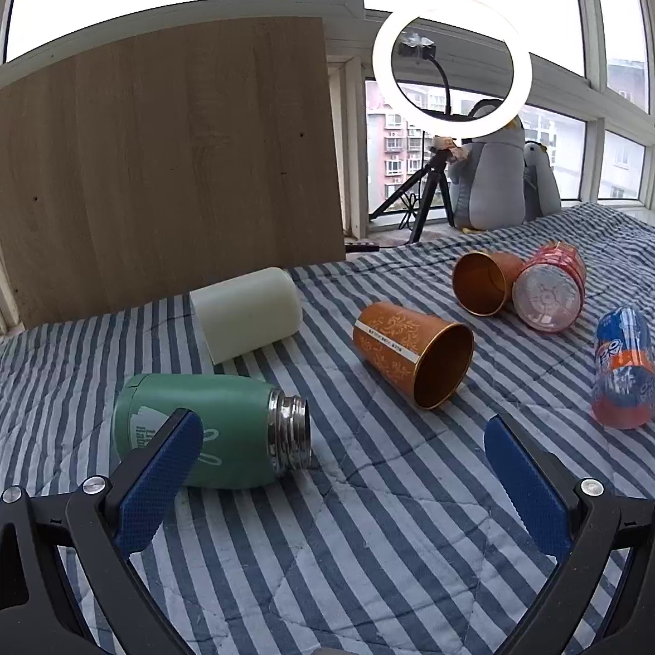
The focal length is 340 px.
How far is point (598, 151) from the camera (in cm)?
82.7
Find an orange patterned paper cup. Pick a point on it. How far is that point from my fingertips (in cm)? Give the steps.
Where the fingertips would meet: at (344, 400), depth ≈ 13.1 cm
Orange patterned paper cup: at (437, 372), depth ≈ 28.2 cm
Ahead = object depth − fingertip depth = 28.2 − 13.1 = 15.1 cm
Right of the fingertips ≈ 7.9 cm
Down from the fingertips ≈ 1.7 cm
Distance = √(ahead² + right² + down²) = √(15.1² + 7.9² + 1.7²) = 17.1 cm
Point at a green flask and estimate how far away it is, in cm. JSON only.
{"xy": [257, 437], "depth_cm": 17.8}
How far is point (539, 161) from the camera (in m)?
0.672
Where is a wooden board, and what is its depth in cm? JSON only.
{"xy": [164, 163], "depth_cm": 39.0}
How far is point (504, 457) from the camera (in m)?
0.091
